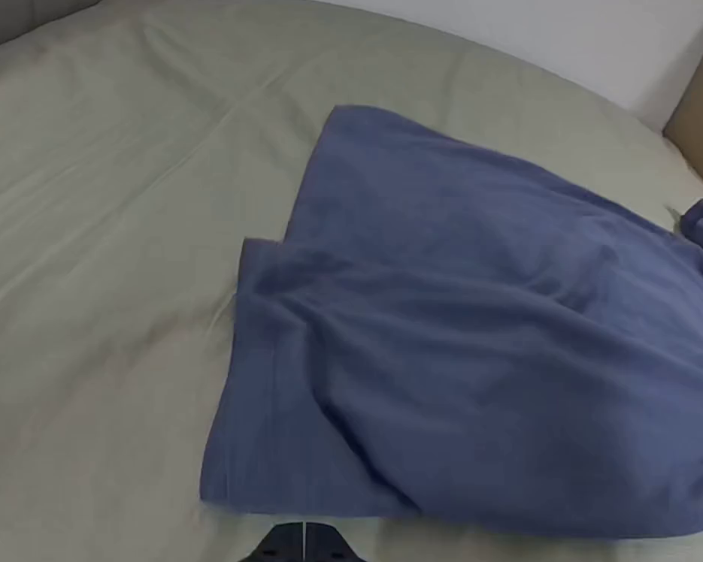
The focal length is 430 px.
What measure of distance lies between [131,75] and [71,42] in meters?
0.234

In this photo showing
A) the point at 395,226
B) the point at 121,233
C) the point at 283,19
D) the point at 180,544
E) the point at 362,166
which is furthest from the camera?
the point at 283,19

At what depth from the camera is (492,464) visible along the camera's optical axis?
176mm

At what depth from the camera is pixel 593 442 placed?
197mm

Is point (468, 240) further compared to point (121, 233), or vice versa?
point (468, 240)

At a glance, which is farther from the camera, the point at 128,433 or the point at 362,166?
the point at 362,166

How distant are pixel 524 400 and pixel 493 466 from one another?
1.79 inches

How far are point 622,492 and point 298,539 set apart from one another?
0.189 metres

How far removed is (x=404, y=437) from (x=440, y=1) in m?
1.050

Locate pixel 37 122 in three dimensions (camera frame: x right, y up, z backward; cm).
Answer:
(-28.8, 16.3, -31.6)

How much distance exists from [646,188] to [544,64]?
0.596 metres

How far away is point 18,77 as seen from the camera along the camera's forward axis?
1.296 feet

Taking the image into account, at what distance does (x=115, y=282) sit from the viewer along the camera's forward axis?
0.680 feet

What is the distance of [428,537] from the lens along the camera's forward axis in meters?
0.152

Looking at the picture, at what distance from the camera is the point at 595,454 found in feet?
0.627

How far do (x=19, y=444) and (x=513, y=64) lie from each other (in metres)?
1.018

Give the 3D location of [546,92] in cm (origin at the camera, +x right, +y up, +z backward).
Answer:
(37.5, 36.7, -72.7)

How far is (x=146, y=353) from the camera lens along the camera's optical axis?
7.17 inches

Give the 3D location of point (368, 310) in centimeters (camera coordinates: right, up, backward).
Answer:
(0.9, -1.5, -22.5)

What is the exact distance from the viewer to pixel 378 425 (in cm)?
17.8

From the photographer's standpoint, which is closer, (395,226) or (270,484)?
(270,484)

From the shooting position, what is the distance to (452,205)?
1.065ft

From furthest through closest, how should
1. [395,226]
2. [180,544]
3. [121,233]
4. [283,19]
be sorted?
1. [283,19]
2. [395,226]
3. [121,233]
4. [180,544]
